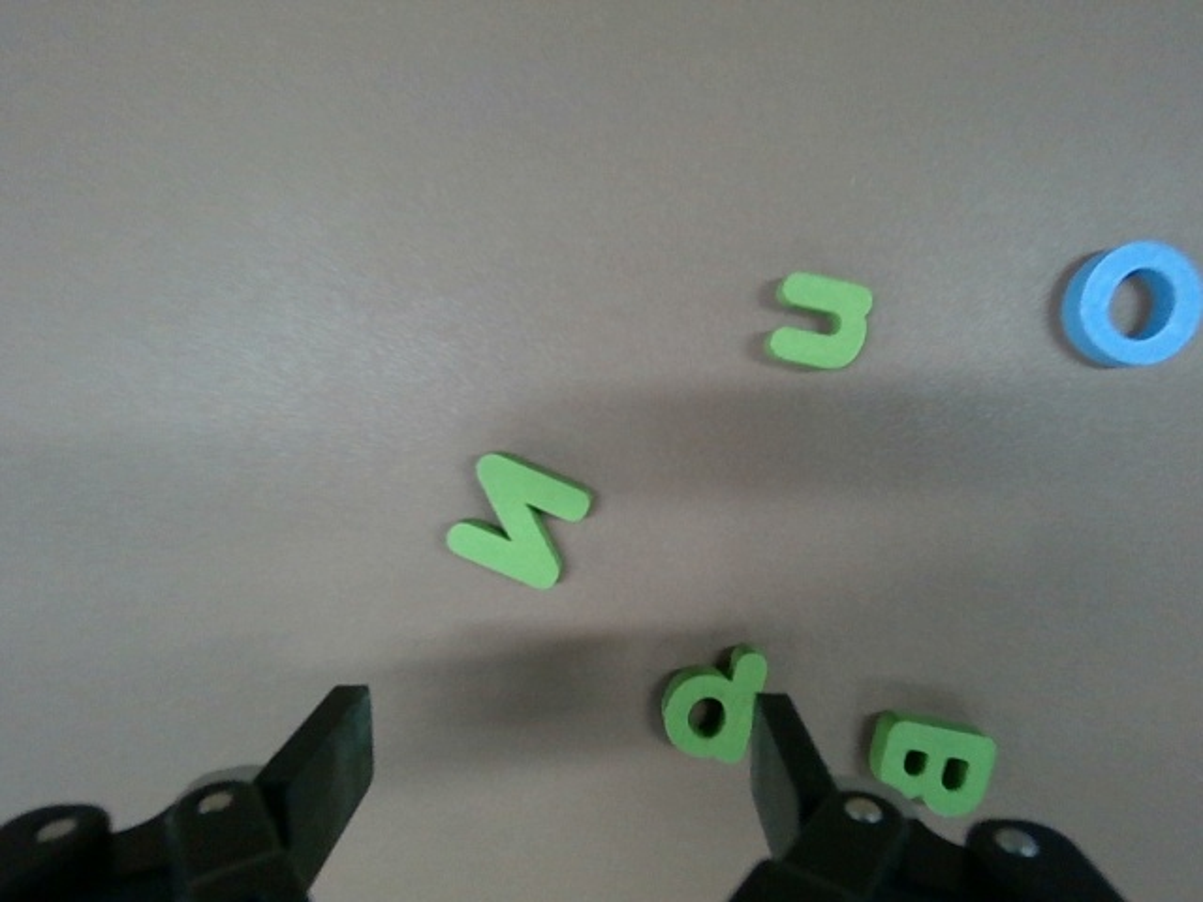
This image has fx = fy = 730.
width across the small green foam letter located at x=937, y=762 - 3 centimetres.
the green Z-shaped letter located at x=519, y=549 camera depth - 20 centimetres.
the small green foam letter located at x=937, y=762 depth - 20 centimetres.
